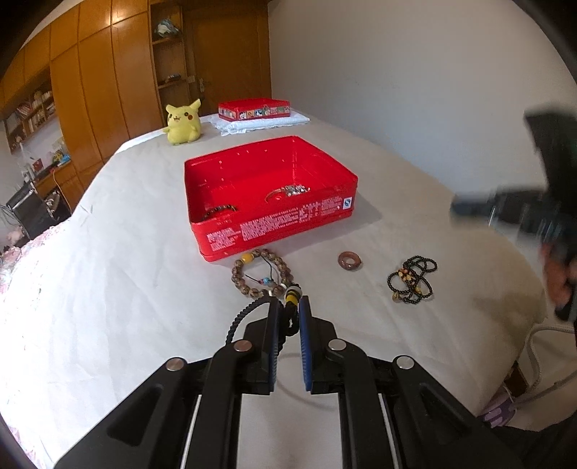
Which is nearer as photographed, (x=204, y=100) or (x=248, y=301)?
(x=248, y=301)

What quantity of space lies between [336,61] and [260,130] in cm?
113.2

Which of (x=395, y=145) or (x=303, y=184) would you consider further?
(x=395, y=145)

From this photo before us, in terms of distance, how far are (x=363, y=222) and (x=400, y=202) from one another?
0.11 m

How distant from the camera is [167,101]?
5.462 feet

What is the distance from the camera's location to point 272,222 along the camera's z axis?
0.949 ft

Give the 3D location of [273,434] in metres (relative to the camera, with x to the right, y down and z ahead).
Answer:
(-0.014, 0.167, 0.142)

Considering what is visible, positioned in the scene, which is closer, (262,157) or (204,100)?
(262,157)

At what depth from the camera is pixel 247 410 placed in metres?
0.16

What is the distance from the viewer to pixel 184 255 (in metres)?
0.29

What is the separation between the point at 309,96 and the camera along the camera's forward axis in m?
1.68

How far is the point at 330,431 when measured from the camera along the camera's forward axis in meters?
0.14

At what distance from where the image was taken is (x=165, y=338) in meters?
0.21

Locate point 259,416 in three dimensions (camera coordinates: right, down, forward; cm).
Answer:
(-2.6, 15.3, 15.5)

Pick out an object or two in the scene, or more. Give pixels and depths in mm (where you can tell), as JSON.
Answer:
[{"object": "metal bangle", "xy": [286, 191]}, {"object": "small brown ring", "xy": [348, 260]}, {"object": "wooden bead bracelet", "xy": [261, 276]}, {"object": "folded white cloth", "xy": [263, 124], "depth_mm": 717}, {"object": "yellow bead", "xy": [291, 300], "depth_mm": 129}, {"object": "yellow plush", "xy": [181, 122], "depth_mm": 596}]

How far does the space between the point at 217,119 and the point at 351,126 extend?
100.3cm

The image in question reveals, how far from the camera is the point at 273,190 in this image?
0.41m

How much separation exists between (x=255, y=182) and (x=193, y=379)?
408 mm
